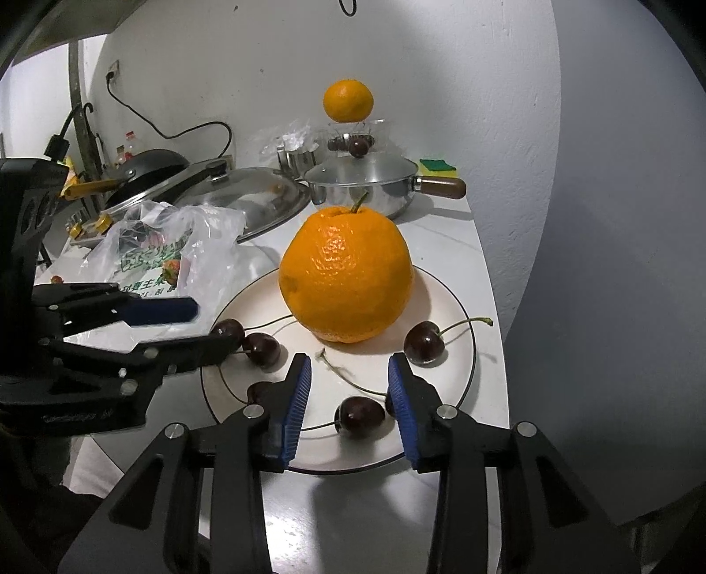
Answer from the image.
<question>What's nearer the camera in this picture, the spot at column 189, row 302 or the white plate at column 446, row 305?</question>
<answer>spot at column 189, row 302</answer>
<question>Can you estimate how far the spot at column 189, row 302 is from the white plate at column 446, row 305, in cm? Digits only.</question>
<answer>18.3</answer>
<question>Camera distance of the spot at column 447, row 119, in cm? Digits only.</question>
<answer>49.8</answer>
